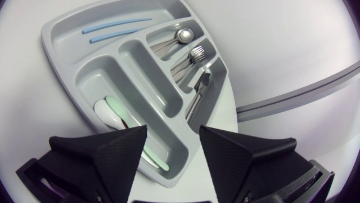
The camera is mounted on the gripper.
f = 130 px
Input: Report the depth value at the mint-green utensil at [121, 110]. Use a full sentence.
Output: Looking through the camera, the mint-green utensil at [121, 110] is about 16.0cm away.
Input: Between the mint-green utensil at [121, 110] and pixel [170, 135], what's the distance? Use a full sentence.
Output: Taking depth into account, the mint-green utensil at [121, 110] and pixel [170, 135] are 7.6cm apart.
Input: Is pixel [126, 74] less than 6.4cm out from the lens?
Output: No
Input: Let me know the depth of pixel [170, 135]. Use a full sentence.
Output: Pixel [170, 135] sits 17.6cm from the camera.
